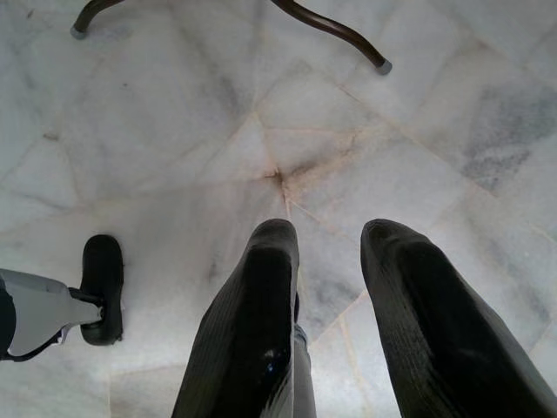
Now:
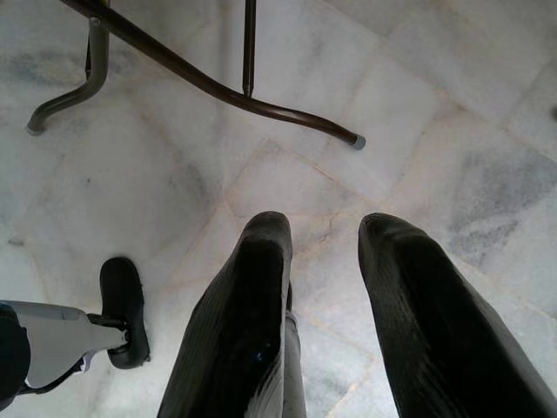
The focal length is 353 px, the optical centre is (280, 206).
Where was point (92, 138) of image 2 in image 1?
[132, 47]
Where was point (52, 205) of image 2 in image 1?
[88, 105]
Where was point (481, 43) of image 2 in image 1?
out of view
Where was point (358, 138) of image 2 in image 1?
[385, 62]
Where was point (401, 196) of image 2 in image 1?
[421, 120]
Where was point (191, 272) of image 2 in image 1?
[216, 174]
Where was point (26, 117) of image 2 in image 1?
[70, 23]
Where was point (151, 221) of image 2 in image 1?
[183, 126]
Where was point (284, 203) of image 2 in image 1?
[310, 119]
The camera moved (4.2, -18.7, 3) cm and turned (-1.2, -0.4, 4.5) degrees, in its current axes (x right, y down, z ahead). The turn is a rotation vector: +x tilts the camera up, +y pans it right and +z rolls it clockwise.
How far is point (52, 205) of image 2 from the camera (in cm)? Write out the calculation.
Match in image 1: (88, 105)
Lens distortion: small
Corrected for the turn = (88, 105) rotated by (1.2, 0.4, -4.5) degrees = (82, 113)
Disparity in y = 113 − 205 = -92 px
Pixels from centre = 113 − 206 = -93 px
Depth = (focal length × move down − pixels from centre × move ahead) ÷ disparity = (353 × (-18.7) − (-93) × 3) ÷ (-92) = (-6601.1 − (-279)) ÷ (-92) = -6322.1 ÷ (-92) = 68.7 cm
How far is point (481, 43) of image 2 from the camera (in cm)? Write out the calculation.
Match in image 1: out of view, so can't triangulate
Estimated depth ≈ 70.4 cm
